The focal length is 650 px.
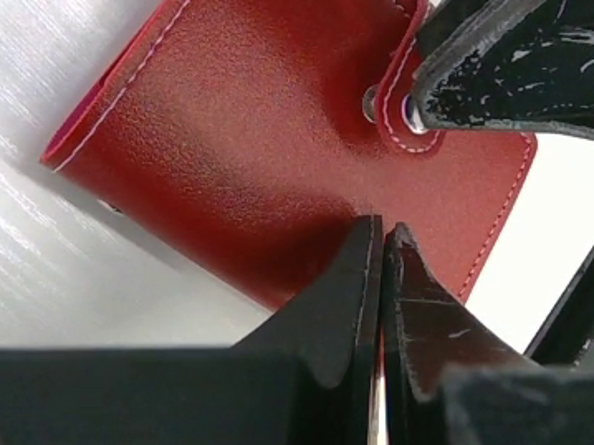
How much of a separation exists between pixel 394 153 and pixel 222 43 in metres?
0.048

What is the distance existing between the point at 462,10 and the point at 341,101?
0.032m

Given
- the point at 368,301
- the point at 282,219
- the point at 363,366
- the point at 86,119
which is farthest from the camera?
the point at 282,219

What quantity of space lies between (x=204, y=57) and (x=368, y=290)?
0.056 meters

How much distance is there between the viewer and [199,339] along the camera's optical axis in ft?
0.496

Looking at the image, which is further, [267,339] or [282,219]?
[282,219]

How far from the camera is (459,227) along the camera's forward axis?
0.162 metres

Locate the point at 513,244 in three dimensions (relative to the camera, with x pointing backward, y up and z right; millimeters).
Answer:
(-195, -7, 67)

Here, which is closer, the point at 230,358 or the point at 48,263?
the point at 230,358

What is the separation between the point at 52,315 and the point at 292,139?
59 millimetres

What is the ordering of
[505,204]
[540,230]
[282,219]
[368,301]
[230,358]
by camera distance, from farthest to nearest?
[540,230] → [505,204] → [282,219] → [368,301] → [230,358]

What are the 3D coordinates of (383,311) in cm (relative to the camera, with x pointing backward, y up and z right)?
(-9.6, -1.3, 1.3)

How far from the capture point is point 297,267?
142 millimetres

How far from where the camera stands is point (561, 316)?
0.700 ft

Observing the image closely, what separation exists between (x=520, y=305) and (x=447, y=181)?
64mm

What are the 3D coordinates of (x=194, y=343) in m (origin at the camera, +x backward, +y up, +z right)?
(-0.151, -0.026, -0.022)

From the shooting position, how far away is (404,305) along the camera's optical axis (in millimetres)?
94

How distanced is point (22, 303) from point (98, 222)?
2.0cm

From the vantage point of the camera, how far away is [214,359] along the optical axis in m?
0.036

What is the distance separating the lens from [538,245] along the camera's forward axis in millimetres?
200

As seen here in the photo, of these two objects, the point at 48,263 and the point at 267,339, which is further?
the point at 48,263

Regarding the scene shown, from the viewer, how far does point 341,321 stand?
0.089 meters

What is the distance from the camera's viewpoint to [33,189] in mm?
131
